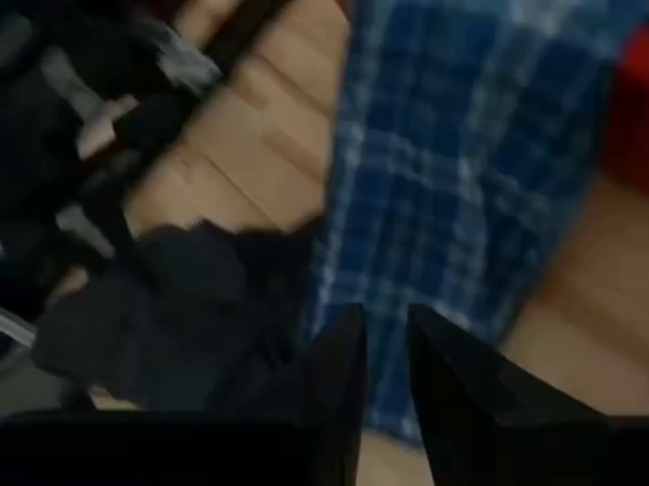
Is it the point at (189,62) or the point at (623,272) that's farther from the camera?
=> The point at (189,62)
Tell me if the point at (572,288) is nearer to the camera than 20 centimetres. (yes/no)
=> No
Which is farther away in this picture, the point at (215,195) or the point at (598,321)?
=> The point at (215,195)
What's the distance to the point at (317,66) from the camera position, in centimetres? Roughly is fine. Write numbers in words.
=> Fifty-eight centimetres
How far do you reckon the point at (572,288) is from the point at (244,35), in centimetres? Roughly is fine. Write numbers in words.
=> Fifty-five centimetres
Estimate depth: the point at (244,35). I need it in centimetres. Roughly is fine. Write numbers in words.
=> Sixty-five centimetres
I'm wondering how far the point at (598,321) is from the point at (189,62). I need it in centimetres. Roughly is fine. Write numbers in words.
=> Sixty centimetres
Kindly provide the distance between the point at (215,195) and the point at (623,272). I need it in centimetres. Roughly is fine. Write numbers in words.
=> Forty-seven centimetres
